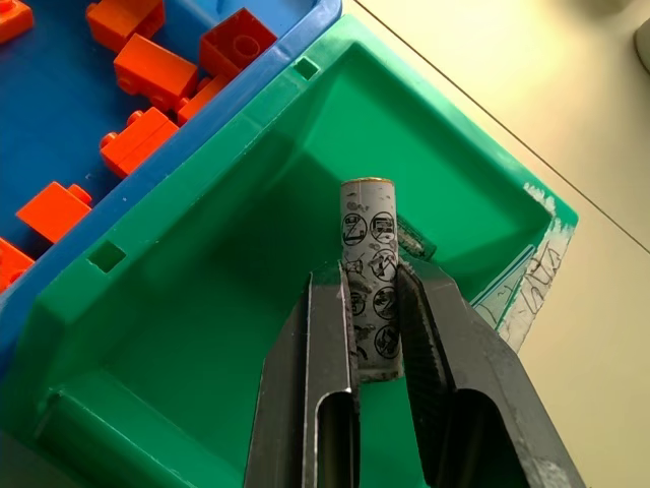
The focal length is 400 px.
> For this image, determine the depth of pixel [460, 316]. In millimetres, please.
71 millimetres
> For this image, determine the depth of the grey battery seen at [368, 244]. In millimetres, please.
98 millimetres
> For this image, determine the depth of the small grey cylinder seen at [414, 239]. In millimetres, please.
194 millimetres
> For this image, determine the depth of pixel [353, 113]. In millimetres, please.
166 millimetres
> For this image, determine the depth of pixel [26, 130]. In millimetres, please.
171 millimetres
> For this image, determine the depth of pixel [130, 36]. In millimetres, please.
184 millimetres
